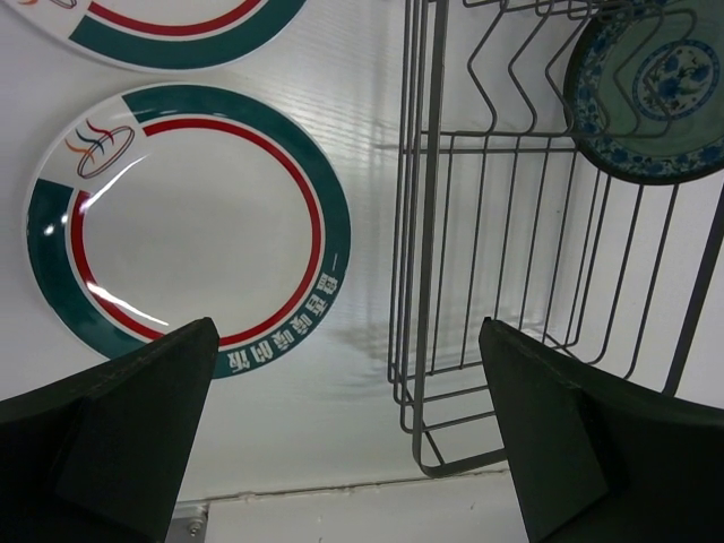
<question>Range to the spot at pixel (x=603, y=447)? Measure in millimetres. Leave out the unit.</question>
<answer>73</answer>
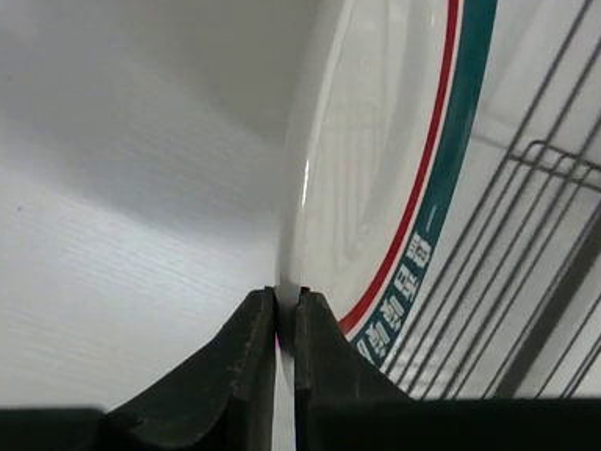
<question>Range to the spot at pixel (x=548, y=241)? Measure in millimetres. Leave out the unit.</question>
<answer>412</answer>
